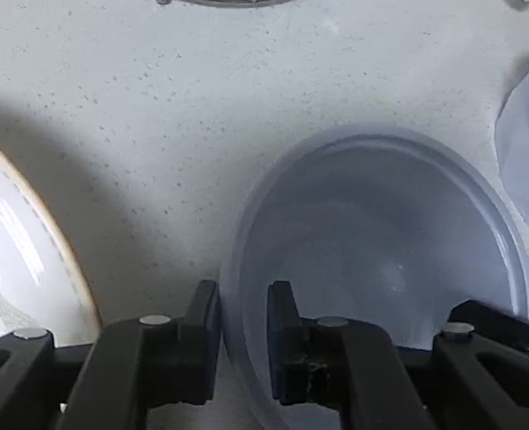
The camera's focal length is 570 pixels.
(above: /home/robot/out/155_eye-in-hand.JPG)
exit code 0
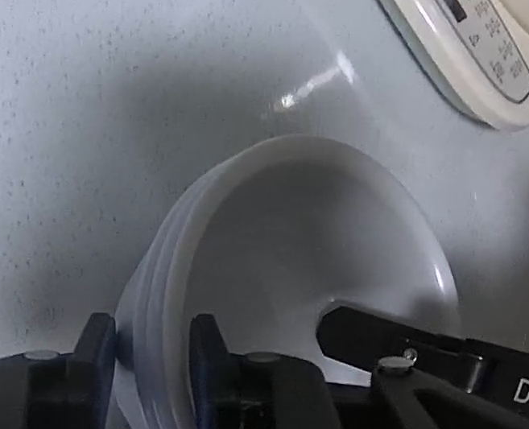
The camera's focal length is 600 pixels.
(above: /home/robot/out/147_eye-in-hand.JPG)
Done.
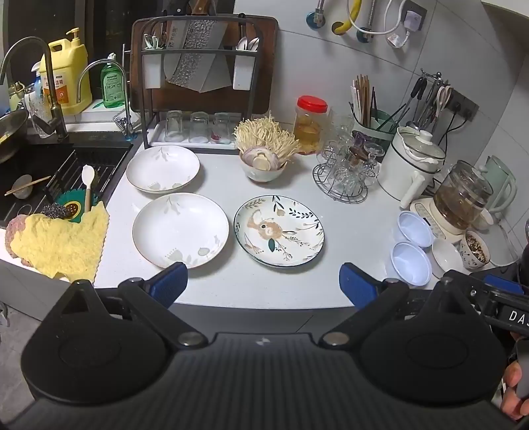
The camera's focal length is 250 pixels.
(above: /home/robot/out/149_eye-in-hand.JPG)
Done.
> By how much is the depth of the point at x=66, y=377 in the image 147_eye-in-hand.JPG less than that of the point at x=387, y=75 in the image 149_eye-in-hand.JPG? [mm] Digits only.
559
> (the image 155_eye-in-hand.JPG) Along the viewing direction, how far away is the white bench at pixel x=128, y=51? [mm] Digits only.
221
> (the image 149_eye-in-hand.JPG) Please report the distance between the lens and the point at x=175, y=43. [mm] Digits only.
452
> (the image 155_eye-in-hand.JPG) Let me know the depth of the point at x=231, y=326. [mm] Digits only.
157
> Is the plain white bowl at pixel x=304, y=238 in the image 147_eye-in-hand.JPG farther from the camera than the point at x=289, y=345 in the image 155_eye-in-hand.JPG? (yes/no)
yes
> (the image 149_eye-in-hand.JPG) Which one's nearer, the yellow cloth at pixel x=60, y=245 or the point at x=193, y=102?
yellow cloth at pixel x=60, y=245
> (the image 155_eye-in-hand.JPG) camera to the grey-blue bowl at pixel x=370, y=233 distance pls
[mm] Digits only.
216
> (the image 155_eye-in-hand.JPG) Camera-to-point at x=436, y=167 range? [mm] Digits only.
197
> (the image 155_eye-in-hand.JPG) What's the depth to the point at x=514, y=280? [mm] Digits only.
199
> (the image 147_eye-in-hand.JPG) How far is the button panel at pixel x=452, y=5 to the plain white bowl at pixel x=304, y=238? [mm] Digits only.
169
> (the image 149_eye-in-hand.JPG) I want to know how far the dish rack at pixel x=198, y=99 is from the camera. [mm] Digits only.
640
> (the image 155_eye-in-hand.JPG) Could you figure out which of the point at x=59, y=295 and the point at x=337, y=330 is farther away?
point at x=59, y=295
